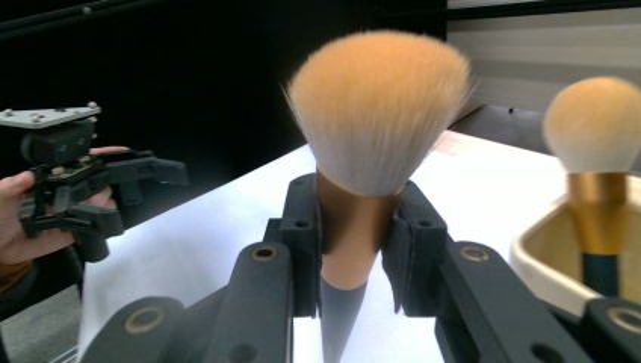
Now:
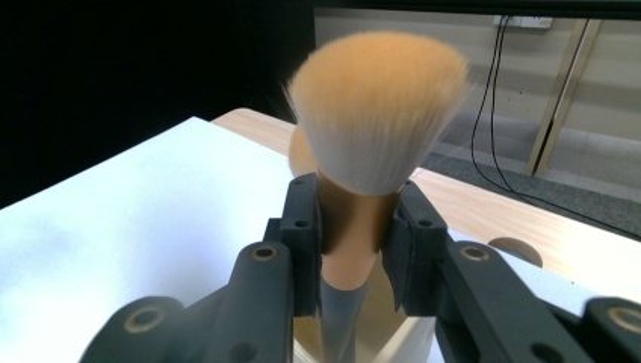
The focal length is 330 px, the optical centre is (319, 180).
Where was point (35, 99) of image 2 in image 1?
[206, 114]
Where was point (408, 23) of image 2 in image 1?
[556, 29]
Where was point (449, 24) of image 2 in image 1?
[615, 25]
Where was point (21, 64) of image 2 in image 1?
[200, 87]
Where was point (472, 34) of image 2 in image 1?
out of view
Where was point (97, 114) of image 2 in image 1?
[246, 127]
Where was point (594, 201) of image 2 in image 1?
out of view
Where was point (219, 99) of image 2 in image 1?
hidden
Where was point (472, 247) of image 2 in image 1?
on the gripper
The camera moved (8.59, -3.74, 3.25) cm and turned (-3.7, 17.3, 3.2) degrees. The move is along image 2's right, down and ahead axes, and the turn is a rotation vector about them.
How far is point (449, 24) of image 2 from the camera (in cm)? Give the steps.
Same point in image 1: (615, 25)
Lens distortion: small
Corrected for the turn = (615, 25) rotated by (3.7, -17.3, -3.2) degrees = (468, 18)
Shift in x = 468 - 449 = 19 px
Pixels from centre = 468 - 319 = 149 px
Depth = (focal length · move right - pixels from centre · move ahead) / shift = (330 · 8.59 - 149 · 3.25) / 19 = (2834.7 - 484.25) / 19 = 2350.45 / 19 = 123.7 cm
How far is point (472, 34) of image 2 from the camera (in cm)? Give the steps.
Same point in image 1: out of view, so can't triangulate
Depth by eye ≈ 120.2 cm
